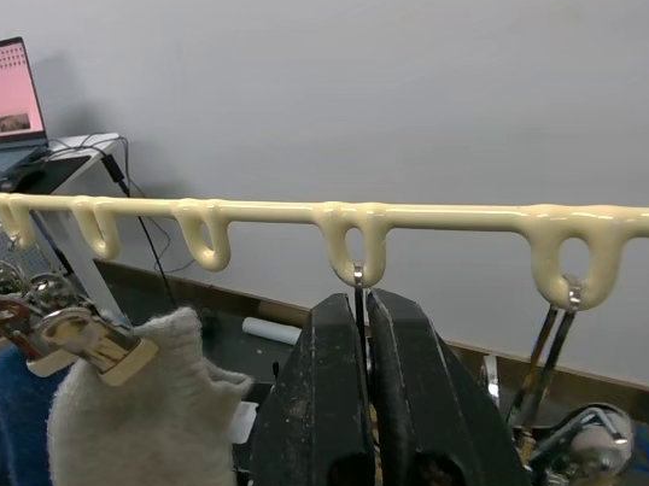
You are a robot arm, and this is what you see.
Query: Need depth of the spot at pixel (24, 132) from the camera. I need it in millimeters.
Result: Approx. 1113 mm
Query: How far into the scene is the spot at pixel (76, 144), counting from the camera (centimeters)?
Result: Approx. 107.1 cm
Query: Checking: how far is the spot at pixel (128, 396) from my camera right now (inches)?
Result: Approx. 5.9 in
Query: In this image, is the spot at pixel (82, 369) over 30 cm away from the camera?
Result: No
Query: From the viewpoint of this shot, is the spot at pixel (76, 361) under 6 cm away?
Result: No
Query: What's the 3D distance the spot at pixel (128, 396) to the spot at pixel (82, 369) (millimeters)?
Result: Approx. 17 mm
